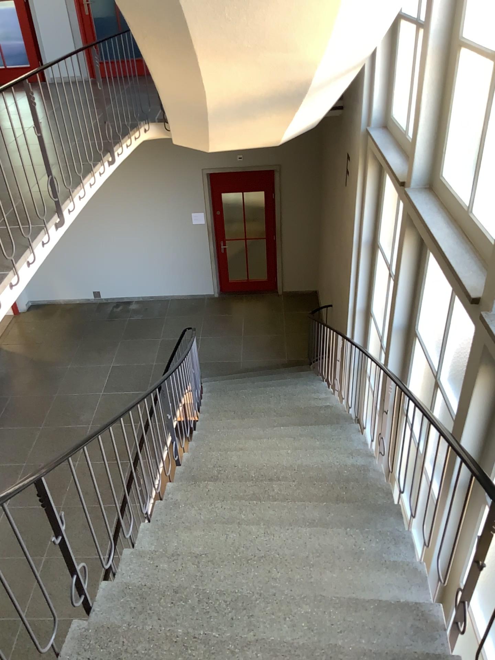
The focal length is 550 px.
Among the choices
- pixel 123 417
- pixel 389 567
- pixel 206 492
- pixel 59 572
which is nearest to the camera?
pixel 59 572

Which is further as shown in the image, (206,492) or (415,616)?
(206,492)

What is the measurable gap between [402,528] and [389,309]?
6.99 ft

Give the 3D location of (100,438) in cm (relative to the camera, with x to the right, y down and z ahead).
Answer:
(-73, 58, 274)

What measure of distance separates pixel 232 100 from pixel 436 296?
206 cm

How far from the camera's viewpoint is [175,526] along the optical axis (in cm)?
335

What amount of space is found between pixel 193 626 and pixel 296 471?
196cm

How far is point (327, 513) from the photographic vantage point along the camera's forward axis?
137 inches

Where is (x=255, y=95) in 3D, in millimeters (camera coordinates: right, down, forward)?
(64, -1647, 3951)

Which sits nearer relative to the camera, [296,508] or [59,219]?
[296,508]

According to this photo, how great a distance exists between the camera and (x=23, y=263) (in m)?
3.50

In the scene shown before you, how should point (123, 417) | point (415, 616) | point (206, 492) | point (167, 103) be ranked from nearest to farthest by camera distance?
point (415, 616) → point (123, 417) → point (206, 492) → point (167, 103)

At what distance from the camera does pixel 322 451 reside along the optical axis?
4.61m

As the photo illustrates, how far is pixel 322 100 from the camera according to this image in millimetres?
4328

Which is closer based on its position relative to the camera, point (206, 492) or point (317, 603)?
point (317, 603)

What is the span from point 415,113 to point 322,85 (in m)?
0.70

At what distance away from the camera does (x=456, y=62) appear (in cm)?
336

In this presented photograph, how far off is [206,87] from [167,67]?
0.35 meters

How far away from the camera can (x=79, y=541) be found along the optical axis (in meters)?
2.47

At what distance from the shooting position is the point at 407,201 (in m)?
4.03

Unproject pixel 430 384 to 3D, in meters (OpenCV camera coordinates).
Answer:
(1.39, 0.46, 4.11)

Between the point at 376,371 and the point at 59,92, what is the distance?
10.7 ft

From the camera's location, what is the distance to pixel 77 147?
166 inches
